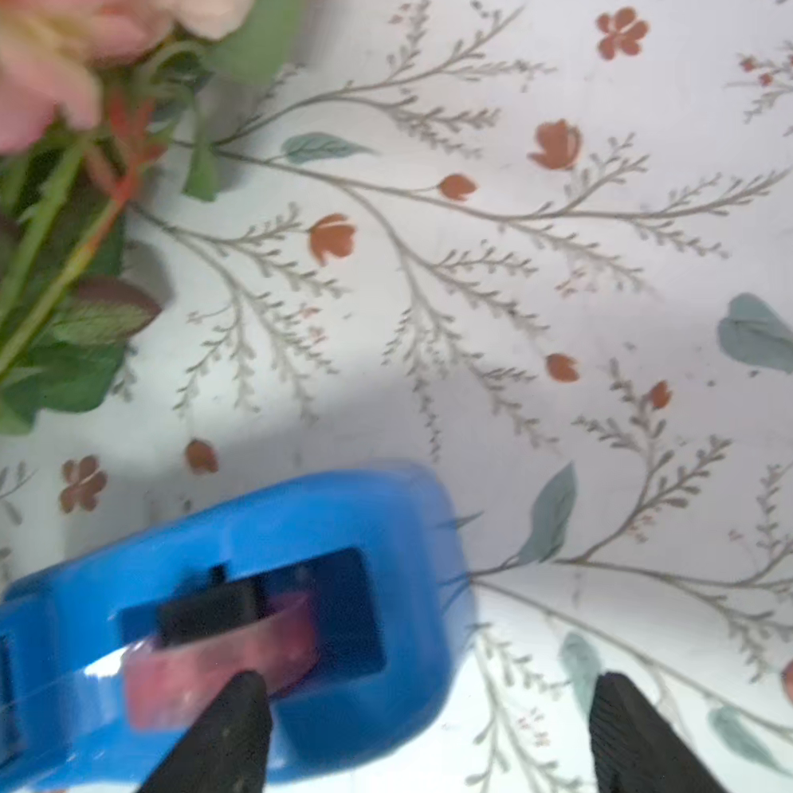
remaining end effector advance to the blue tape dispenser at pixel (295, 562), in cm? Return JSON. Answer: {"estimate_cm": 1.9}
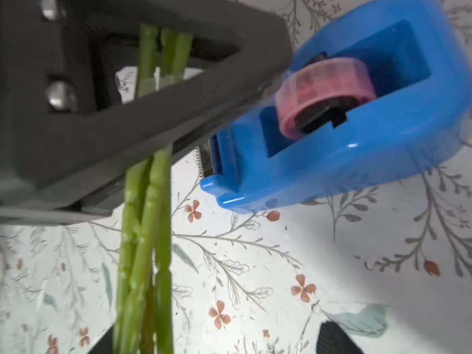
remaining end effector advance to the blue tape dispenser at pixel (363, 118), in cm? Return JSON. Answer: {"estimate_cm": 3.7}
